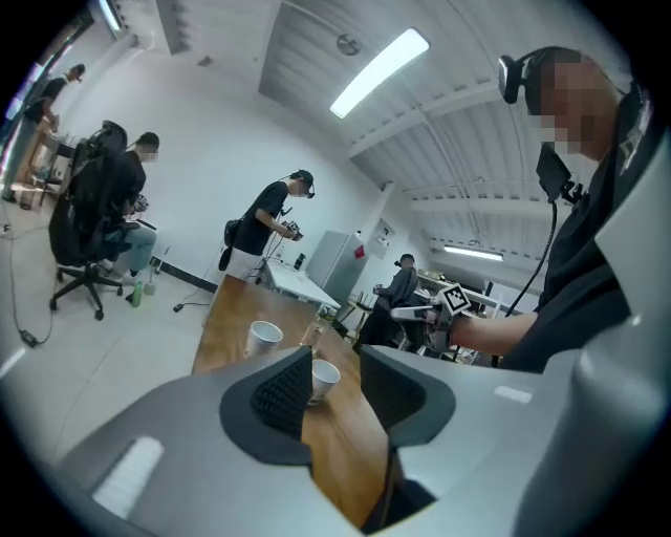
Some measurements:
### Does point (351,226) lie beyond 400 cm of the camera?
no

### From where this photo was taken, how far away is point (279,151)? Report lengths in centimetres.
175.8 cm

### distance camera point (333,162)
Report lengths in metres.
2.143 m

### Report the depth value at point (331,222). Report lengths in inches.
92.4 in

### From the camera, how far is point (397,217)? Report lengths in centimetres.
272.2 cm

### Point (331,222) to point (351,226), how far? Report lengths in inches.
14.3 in

